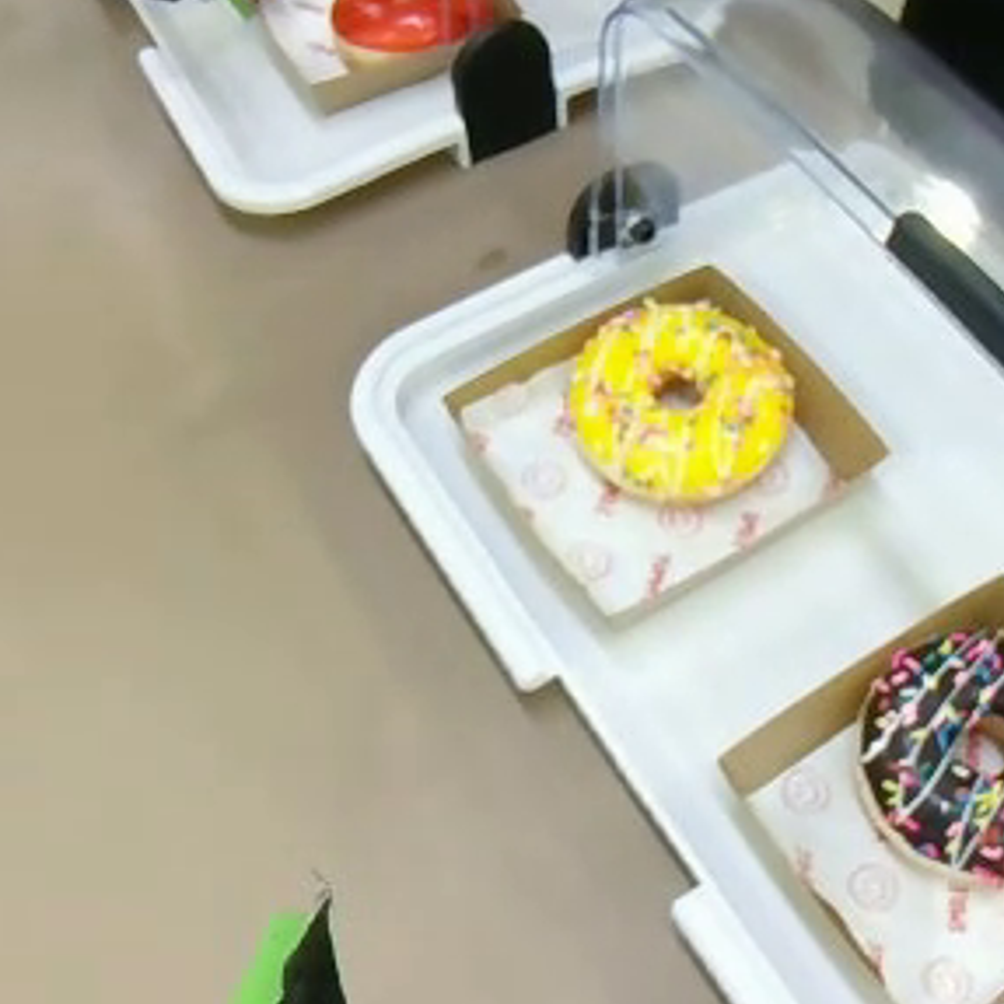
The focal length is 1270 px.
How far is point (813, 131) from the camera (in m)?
0.38
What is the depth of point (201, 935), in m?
0.45
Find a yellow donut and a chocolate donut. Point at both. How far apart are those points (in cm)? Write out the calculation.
Yellow donut: pixel (680, 397), depth ≈ 52.7 cm
Chocolate donut: pixel (984, 729), depth ≈ 44.8 cm
Offset across the image ≈ 17.1 cm
Depth offset = 52.7 - 44.8 = 7.9 cm
Total distance = √(offset across the image² + depth offset²) = √(17.1² + 7.9²) = 18.8 cm
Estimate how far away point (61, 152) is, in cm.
64.4
